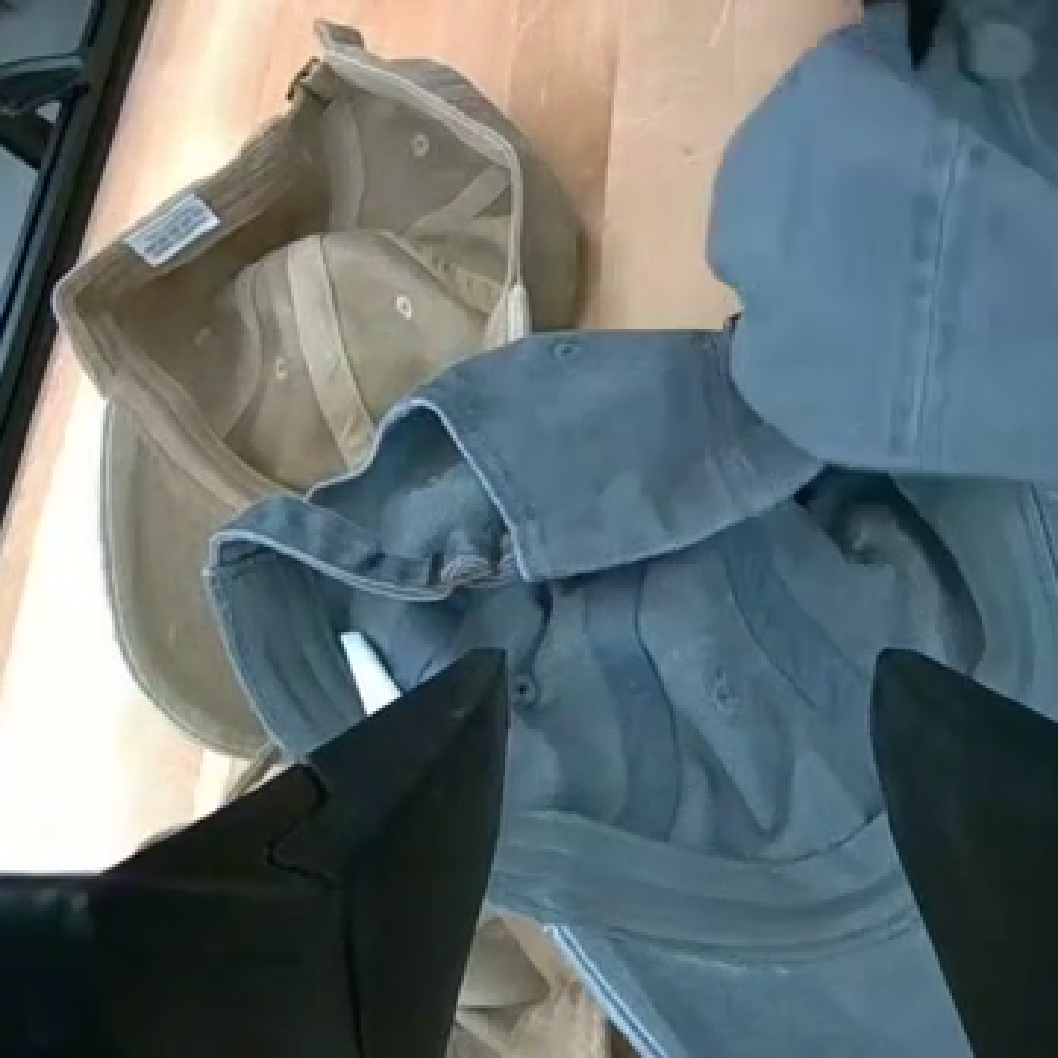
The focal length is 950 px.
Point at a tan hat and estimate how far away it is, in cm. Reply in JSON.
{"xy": [362, 254], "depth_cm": 35.2}
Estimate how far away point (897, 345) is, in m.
0.21
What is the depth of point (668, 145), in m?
0.35
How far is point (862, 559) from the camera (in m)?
0.26
